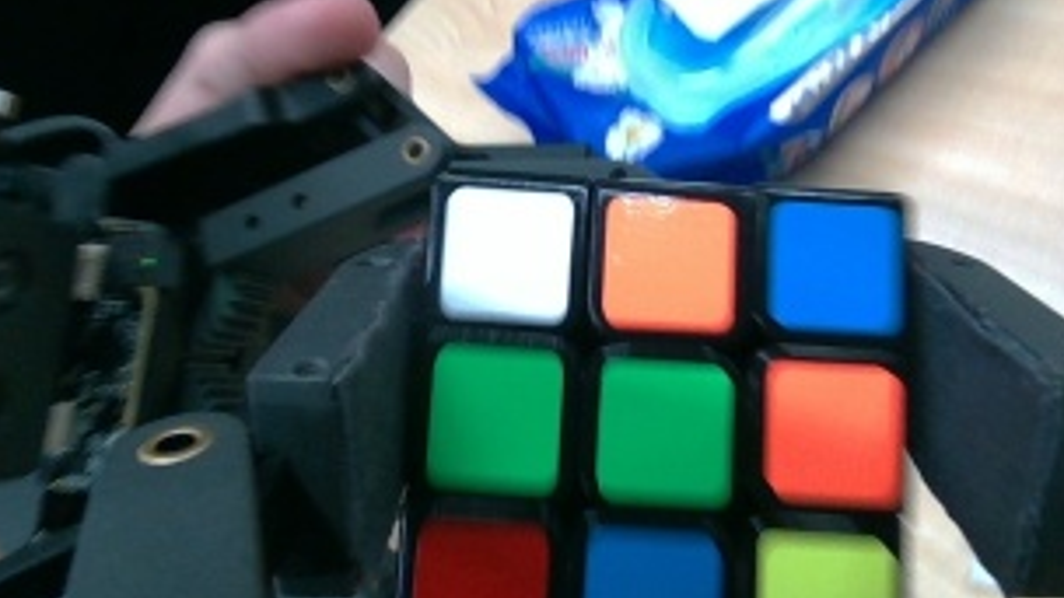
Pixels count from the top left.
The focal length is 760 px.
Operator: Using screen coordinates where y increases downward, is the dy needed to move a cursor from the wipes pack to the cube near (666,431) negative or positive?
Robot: positive
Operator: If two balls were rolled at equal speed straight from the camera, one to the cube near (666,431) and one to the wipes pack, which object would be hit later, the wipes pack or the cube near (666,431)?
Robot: the wipes pack
